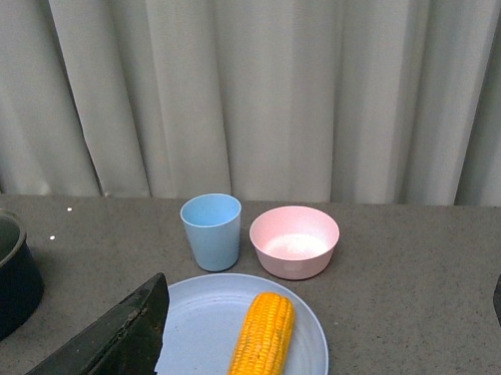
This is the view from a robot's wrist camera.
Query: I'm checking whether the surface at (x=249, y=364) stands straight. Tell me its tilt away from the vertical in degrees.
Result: 84 degrees
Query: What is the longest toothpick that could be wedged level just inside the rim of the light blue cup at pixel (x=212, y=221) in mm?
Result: 70 millimetres
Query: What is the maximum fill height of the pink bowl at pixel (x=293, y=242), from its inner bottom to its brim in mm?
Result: 42 millimetres
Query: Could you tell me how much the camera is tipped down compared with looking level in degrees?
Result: 29 degrees
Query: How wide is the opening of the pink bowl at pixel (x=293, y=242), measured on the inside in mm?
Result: 112 millimetres
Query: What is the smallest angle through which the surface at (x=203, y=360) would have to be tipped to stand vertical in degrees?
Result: 89 degrees
